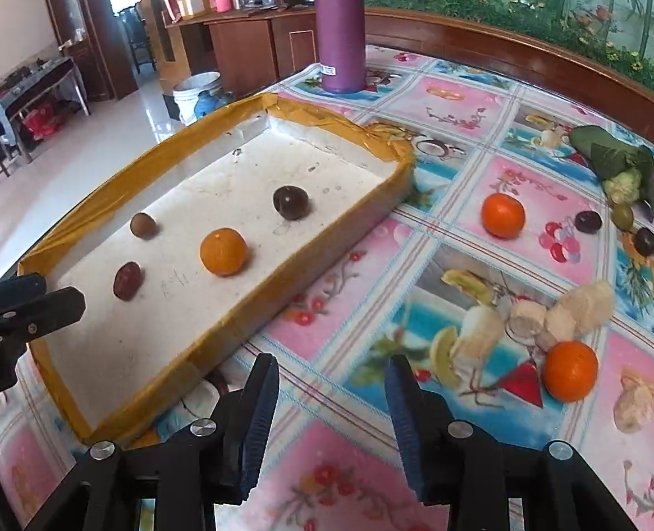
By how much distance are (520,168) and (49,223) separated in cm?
231.1

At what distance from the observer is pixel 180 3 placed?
1333 mm

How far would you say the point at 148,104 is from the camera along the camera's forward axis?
2.559 metres

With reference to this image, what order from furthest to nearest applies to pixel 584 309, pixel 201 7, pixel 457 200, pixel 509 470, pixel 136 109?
pixel 136 109, pixel 201 7, pixel 457 200, pixel 584 309, pixel 509 470

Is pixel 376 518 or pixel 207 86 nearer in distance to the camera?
pixel 376 518

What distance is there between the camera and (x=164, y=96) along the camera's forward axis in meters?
2.061

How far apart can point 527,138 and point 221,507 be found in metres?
0.444

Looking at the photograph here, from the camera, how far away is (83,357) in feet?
0.636

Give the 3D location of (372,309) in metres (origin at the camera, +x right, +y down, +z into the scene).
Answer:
(0.028, 0.027, 0.209)

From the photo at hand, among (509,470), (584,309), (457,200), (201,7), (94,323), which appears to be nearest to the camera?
(509,470)

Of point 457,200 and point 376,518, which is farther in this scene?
point 457,200

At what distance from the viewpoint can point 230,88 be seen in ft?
5.116

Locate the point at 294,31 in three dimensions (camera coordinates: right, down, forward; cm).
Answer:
(-13.5, -97.0, 119.1)

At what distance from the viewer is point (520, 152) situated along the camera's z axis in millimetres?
314

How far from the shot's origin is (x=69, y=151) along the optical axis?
87.67 inches

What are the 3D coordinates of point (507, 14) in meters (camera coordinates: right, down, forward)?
(0.604, -0.851, 0.816)

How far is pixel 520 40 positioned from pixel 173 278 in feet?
3.879

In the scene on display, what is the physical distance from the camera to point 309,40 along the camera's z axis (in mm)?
1228

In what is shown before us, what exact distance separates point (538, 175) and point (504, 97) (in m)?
0.170

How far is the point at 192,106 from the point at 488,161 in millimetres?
1760

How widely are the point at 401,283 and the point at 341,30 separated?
1.101ft

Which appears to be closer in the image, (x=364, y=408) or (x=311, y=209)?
(x=364, y=408)

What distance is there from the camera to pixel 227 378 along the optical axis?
0.185 metres
